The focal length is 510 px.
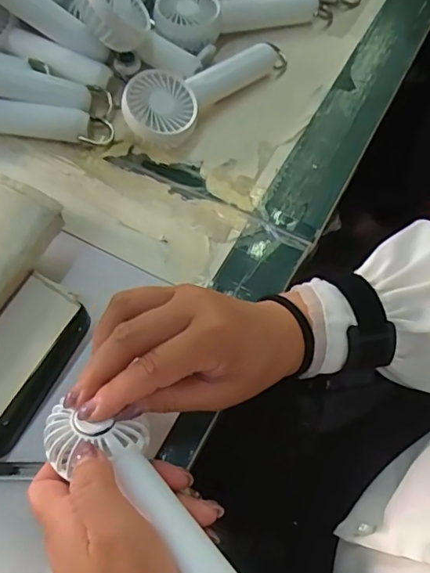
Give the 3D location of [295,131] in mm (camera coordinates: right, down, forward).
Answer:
(67, -127, 443)

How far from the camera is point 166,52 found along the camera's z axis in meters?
0.457

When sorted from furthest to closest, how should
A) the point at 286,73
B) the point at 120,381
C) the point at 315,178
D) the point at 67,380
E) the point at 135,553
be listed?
the point at 286,73 → the point at 315,178 → the point at 67,380 → the point at 120,381 → the point at 135,553

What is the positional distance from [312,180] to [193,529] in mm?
283

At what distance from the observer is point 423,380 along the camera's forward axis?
13.57 inches

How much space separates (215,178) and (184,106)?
0.195 ft

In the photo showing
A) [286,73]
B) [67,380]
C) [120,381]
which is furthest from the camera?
[286,73]

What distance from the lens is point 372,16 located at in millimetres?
517

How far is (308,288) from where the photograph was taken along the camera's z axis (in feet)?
1.099

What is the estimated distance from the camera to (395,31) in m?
0.501

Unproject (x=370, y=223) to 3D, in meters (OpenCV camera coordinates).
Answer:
(0.337, -0.133, 1.128)

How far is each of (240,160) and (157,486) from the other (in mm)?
272

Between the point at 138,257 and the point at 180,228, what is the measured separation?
41 millimetres

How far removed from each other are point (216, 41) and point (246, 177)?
6.02 inches

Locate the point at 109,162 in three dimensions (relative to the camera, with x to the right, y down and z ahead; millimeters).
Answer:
(-85, -98, 421)

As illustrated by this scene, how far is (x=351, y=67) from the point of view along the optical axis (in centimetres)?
48.2

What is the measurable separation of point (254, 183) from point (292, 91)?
0.108 m

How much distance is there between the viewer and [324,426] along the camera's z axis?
34.5 cm

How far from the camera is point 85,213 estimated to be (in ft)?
1.302

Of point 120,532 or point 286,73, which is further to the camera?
point 286,73

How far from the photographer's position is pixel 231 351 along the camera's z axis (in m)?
0.269

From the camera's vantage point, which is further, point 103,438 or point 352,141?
point 352,141

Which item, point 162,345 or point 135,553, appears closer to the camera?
point 135,553
